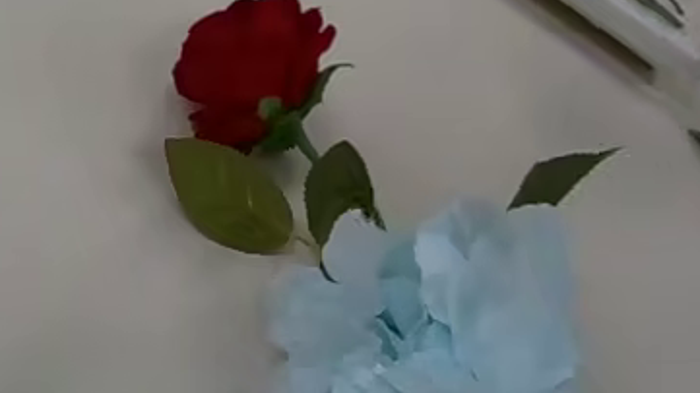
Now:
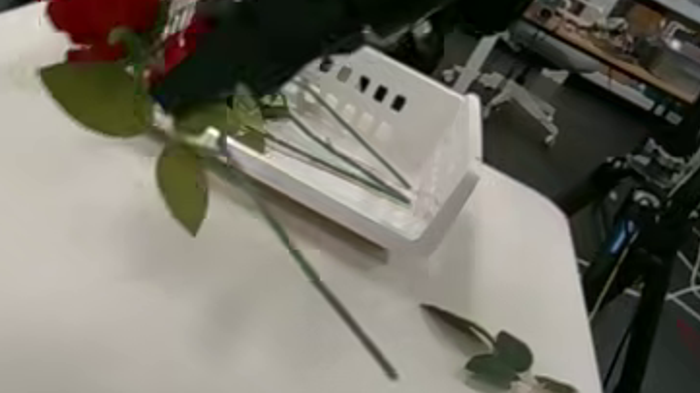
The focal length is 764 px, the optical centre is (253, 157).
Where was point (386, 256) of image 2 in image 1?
[653, 76]
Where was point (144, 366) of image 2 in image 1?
[409, 122]
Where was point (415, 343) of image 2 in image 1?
[681, 163]
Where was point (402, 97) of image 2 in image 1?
out of view
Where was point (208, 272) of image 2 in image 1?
[470, 50]
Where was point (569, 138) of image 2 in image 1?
out of view
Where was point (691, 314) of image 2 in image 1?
out of view
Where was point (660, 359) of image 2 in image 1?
out of view
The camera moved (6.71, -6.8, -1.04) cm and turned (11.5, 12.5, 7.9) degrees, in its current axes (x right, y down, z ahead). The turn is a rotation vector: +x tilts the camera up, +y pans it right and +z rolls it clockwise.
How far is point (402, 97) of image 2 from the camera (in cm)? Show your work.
In image 1: out of view, so can't triangulate
Estimated depth ≈ 92.9 cm
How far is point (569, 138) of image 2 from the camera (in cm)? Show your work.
In image 1: out of view, so can't triangulate
Estimated depth ≈ 438.7 cm
